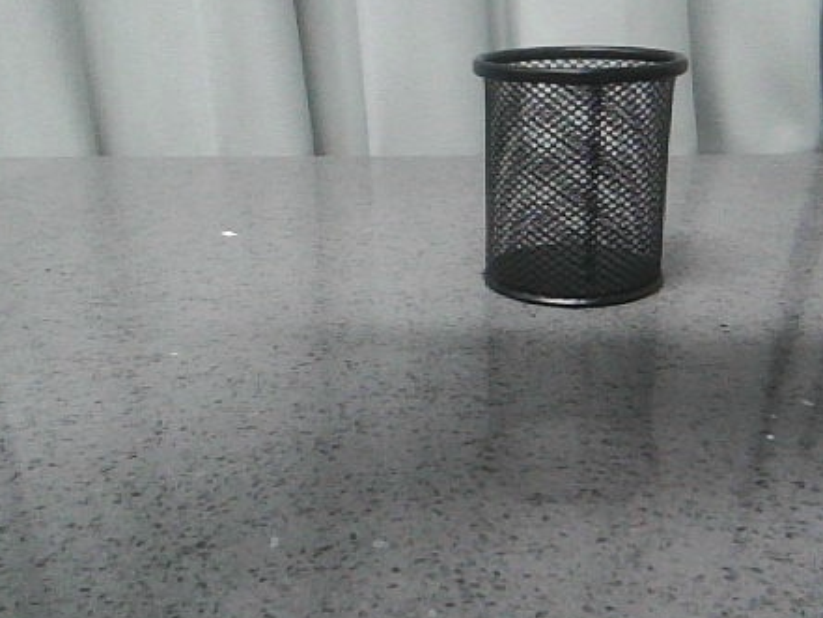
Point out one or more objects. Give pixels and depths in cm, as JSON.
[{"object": "black mesh pen bucket", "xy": [586, 232], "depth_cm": 37.1}, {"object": "pale grey curtain", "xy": [10, 40], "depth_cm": 63.7}]
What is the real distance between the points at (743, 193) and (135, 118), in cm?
47.4
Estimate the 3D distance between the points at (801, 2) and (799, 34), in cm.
2.2
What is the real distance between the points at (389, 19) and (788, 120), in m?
0.309
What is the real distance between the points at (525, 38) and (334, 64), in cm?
14.7
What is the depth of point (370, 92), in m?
0.660
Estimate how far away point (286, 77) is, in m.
0.652
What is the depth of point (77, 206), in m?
0.686
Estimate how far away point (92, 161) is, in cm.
67.8
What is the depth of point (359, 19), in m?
0.663
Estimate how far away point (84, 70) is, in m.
0.666
